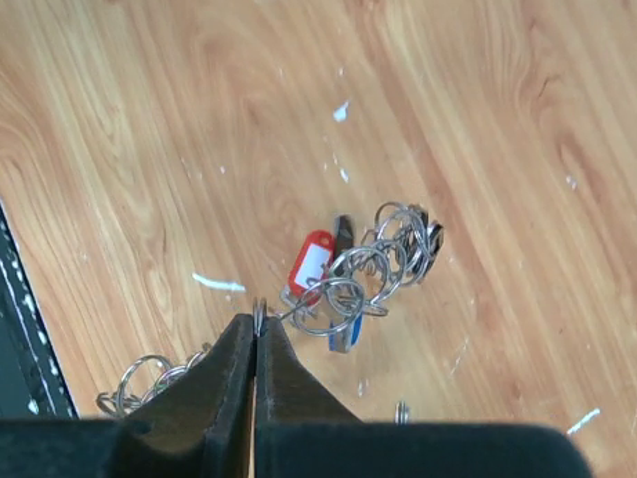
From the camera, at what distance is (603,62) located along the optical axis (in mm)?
384

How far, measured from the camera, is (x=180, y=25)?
1.161 ft

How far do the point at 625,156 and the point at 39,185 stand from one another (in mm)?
386

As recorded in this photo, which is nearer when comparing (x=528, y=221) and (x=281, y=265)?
(x=281, y=265)

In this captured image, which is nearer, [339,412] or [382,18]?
[339,412]

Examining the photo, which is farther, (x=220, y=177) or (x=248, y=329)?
(x=220, y=177)

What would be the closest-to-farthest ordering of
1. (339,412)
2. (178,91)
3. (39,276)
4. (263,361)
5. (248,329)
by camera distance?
(339,412)
(263,361)
(248,329)
(39,276)
(178,91)

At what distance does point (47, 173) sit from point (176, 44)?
0.118m

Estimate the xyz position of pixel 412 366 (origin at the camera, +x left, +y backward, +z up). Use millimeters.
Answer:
(-59, -342, -81)

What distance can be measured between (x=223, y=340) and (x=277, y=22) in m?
0.293

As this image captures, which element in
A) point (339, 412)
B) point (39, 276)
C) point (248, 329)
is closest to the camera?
point (339, 412)

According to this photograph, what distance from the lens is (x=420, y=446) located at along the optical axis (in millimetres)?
33

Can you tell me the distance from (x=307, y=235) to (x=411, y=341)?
0.094m

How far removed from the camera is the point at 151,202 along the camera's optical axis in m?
0.337

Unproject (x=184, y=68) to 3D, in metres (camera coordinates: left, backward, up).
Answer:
(0.088, -0.350, 0.112)

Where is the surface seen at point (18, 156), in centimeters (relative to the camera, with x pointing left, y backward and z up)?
(19.2, -33.1, 5.3)

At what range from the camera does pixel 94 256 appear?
329mm

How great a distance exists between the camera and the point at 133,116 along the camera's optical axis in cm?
34.3

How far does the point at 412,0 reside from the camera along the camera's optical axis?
374 millimetres

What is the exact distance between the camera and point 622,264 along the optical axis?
36.6cm

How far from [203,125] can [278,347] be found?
259mm

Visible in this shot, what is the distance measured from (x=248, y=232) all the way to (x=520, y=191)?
0.181 m

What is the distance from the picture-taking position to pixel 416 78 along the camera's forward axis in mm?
367
